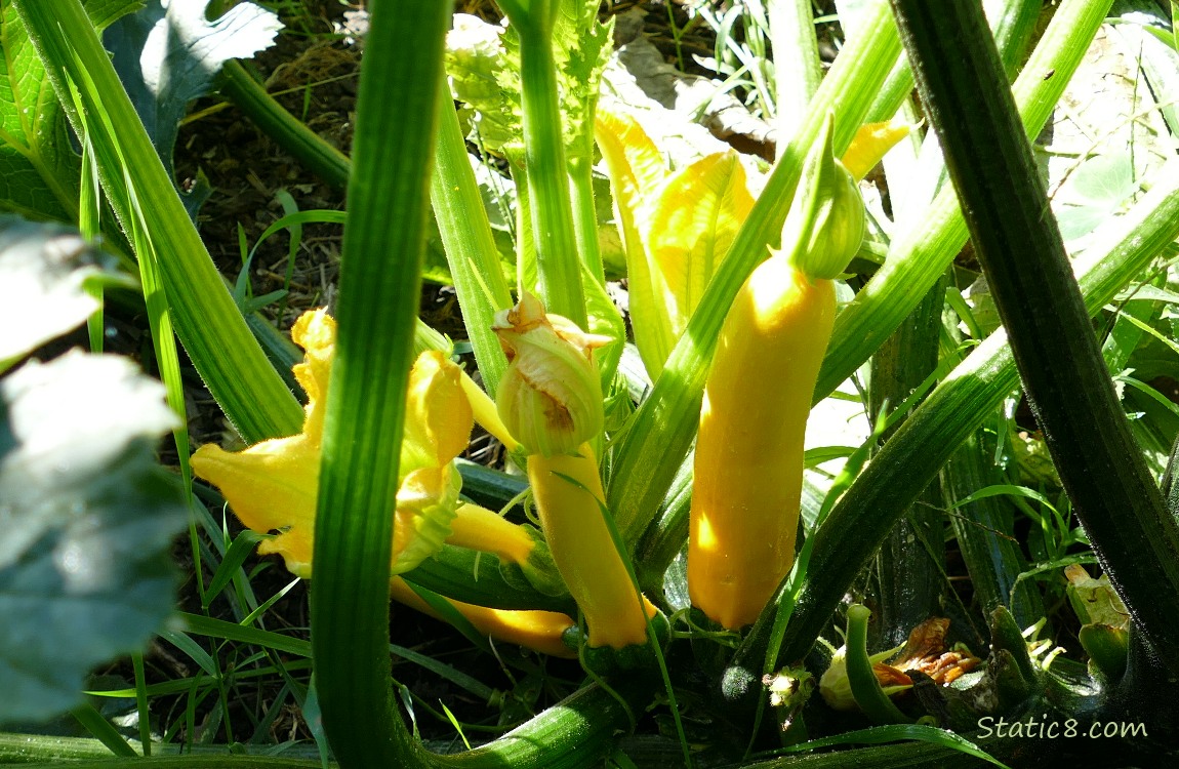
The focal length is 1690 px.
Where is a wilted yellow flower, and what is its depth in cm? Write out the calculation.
Location: (296, 460)
Edges: (222, 491), (471, 427)
Apparent size = √((471 - 222)² + (491 - 427)²) = 257 px
Physical size ≈ 8.4 cm
Depth = focal length × physical size / apparent size = 1690 × 8.4 / 257 = 55.2 cm
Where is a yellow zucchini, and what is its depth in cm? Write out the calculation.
Location: (769, 400)
Edges: (716, 619), (829, 120)
Apparent size = √((829 - 716)² + (619 - 120)²) = 512 px
Physical size ≈ 18.2 cm
Depth = focal length × physical size / apparent size = 1690 × 18.2 / 512 = 60.1 cm
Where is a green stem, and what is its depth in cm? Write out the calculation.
Location: (469, 244)
Edges: (442, 81), (494, 395)
Apparent size = √((494 - 442)² + (395 - 81)²) = 318 px
Physical size ≈ 12.9 cm
Depth = focal length × physical size / apparent size = 1690 × 12.9 / 318 = 68.6 cm
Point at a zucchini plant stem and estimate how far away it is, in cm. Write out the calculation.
Location: (547, 171)
Edges: (531, 10), (564, 315)
Apparent size = √((564 - 531)² + (315 - 10)²) = 307 px
Physical size ≈ 11.3 cm
Depth = focal length × physical size / apparent size = 1690 × 11.3 / 307 = 62.2 cm
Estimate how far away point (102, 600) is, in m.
0.373
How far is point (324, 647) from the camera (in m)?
0.489
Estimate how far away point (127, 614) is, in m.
0.371
